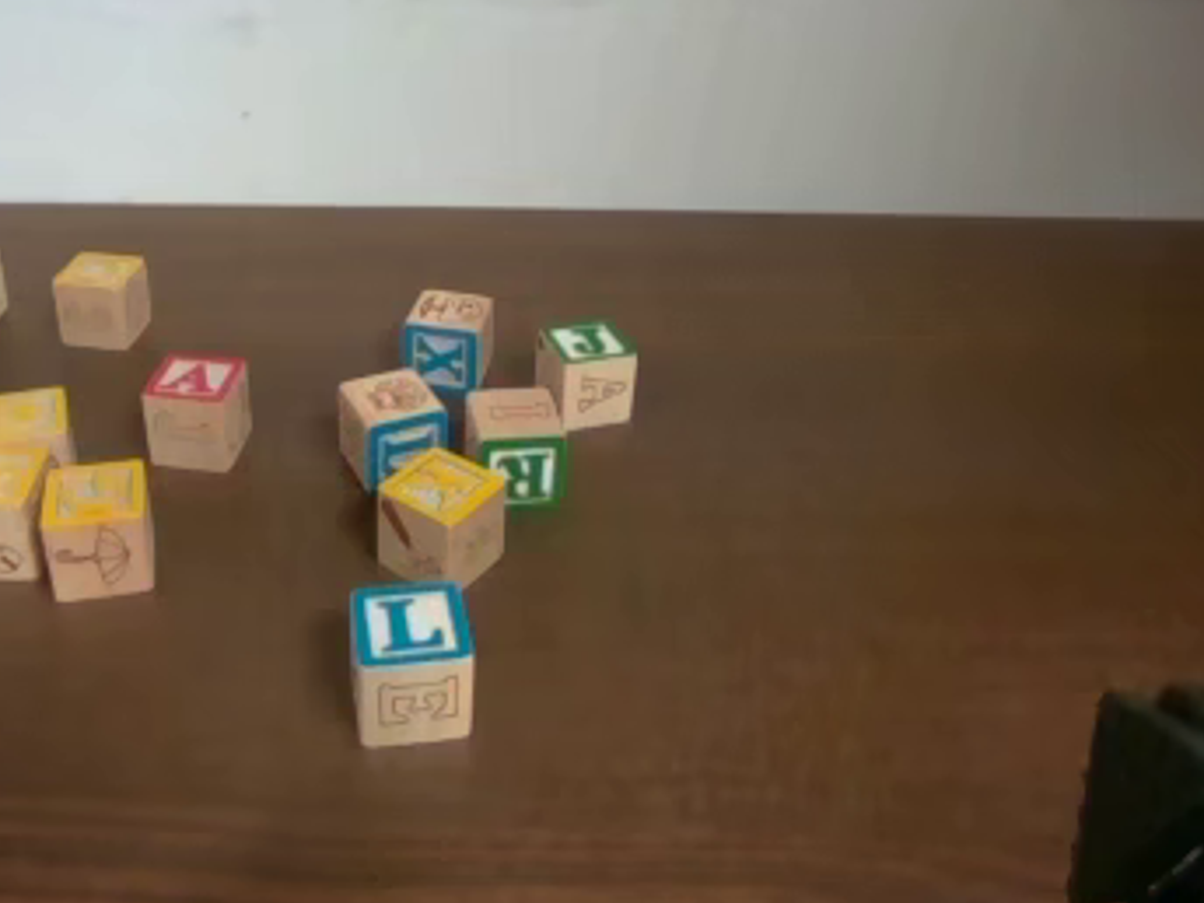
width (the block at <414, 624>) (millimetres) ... 31
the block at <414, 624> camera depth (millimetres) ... 304
